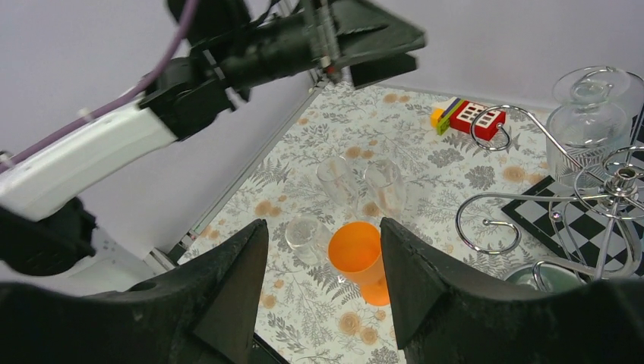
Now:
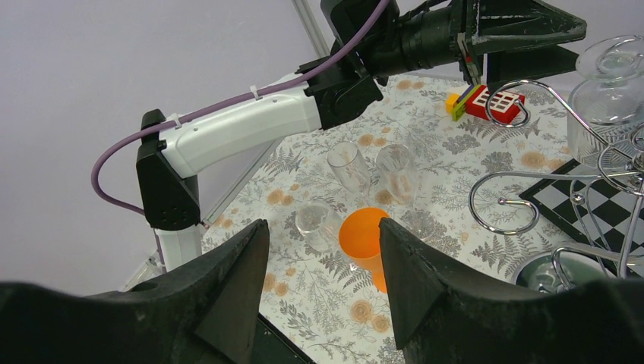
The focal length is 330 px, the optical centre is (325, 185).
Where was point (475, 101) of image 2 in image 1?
[459, 117]
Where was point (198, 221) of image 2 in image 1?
moved
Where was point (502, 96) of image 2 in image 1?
[485, 112]
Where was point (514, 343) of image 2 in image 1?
on the gripper
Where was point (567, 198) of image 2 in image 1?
[546, 212]
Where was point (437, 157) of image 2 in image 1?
[423, 170]
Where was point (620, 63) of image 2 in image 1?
[591, 91]
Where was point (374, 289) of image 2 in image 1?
[362, 301]
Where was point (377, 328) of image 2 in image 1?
[365, 340]
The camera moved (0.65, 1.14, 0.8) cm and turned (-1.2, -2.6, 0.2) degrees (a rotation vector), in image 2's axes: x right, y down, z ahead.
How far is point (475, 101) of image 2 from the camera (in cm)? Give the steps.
Same point in image 1: (459, 117)
Lens distortion: small
Without the rotation = (459, 117) rotated by (1.2, 2.6, -0.2) degrees = (477, 108)
Shift in y = 108 - 101 = 7 px, too small to triangulate
Estimated depth ≈ 70.6 cm
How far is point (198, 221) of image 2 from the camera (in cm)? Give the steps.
Same point in image 1: it moved, so can't triangulate
Estimated depth ≈ 40.8 cm
